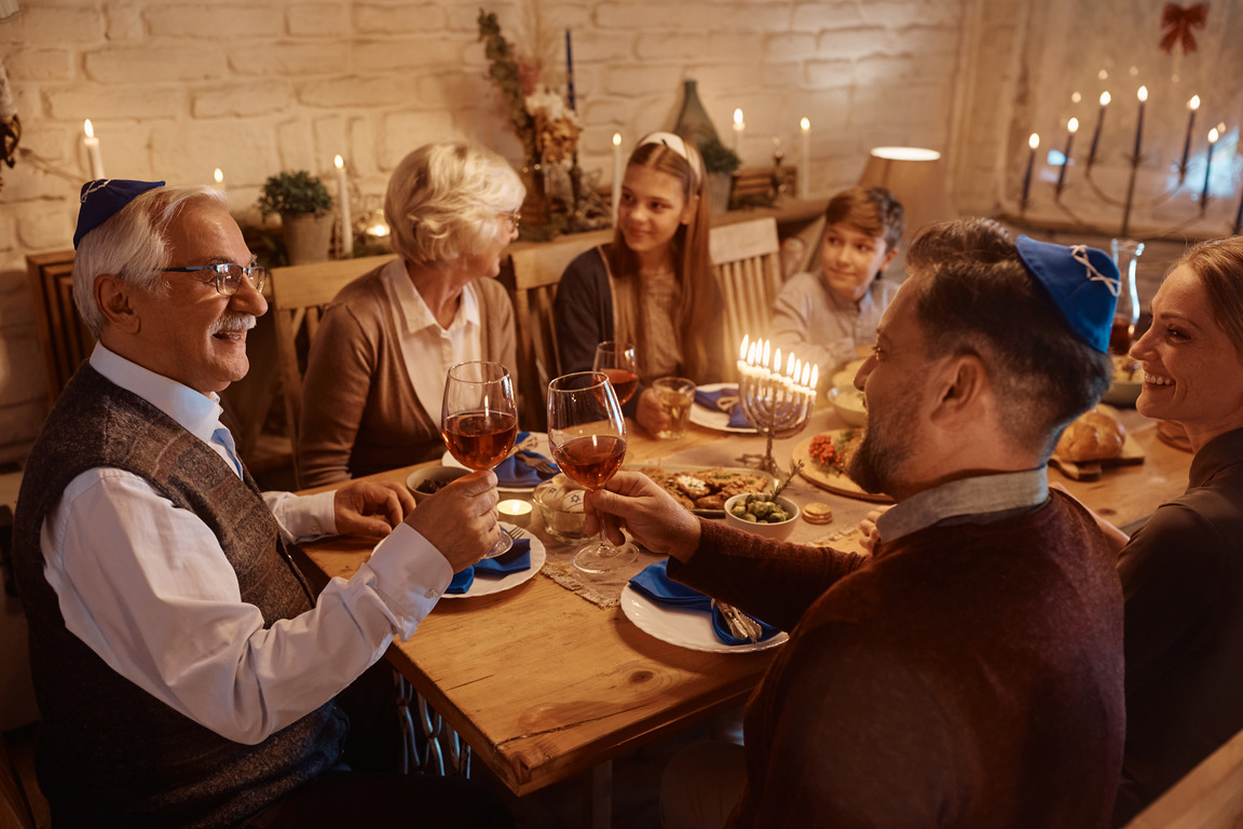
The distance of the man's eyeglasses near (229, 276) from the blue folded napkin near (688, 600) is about 0.71m.
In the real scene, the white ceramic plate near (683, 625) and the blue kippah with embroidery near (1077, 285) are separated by 0.67m, point to point.
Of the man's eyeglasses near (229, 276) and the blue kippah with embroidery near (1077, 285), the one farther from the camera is the man's eyeglasses.
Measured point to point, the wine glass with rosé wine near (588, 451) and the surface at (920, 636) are 0.54m apart.
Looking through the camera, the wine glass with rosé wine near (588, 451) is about 1.71m away.
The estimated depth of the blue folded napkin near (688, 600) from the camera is 1.78m.
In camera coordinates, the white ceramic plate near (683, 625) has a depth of 1.75m.
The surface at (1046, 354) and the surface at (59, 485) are 1.09m apart.
